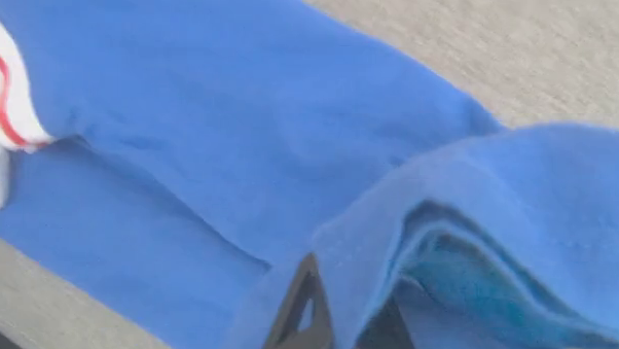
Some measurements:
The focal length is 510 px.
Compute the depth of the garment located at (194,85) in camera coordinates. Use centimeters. 20.9 cm
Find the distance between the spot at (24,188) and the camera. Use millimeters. 232 mm
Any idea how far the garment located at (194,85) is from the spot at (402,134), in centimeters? 8.5 cm
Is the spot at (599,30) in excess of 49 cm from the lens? No
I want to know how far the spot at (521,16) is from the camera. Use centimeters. 20.5 cm
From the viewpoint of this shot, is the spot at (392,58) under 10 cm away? No
